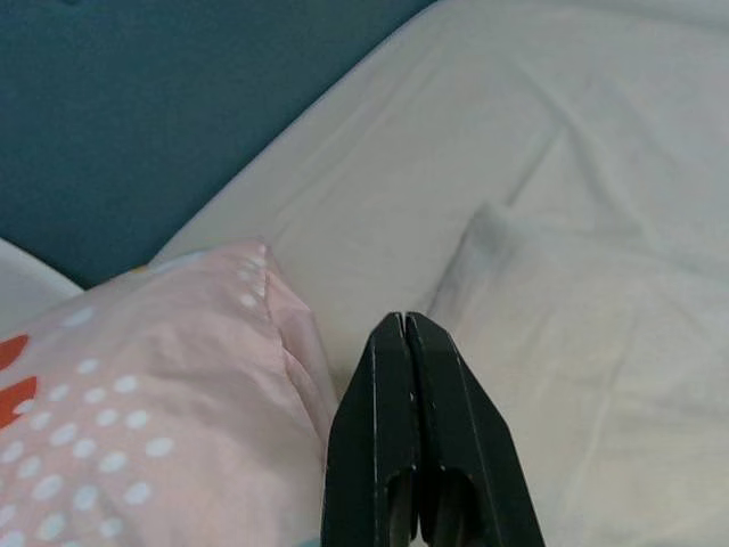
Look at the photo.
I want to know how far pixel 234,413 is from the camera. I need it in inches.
Its depth is about 12.8 in.
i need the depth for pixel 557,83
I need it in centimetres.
Approximately 73.5 cm.
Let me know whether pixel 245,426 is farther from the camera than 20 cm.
yes
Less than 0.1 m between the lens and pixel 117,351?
no
